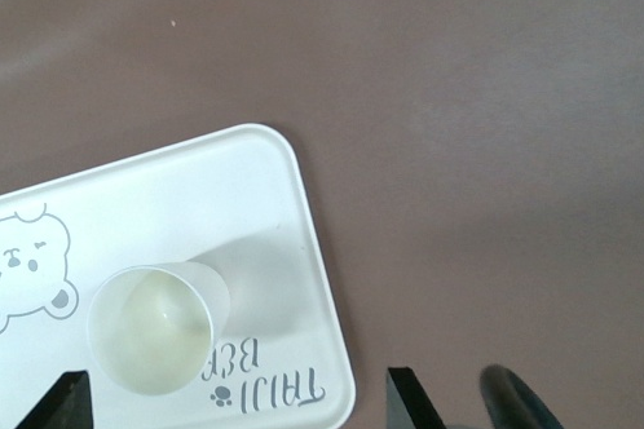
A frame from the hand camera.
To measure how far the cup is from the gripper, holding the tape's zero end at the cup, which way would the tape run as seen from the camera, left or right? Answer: right
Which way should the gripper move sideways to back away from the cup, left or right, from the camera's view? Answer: right
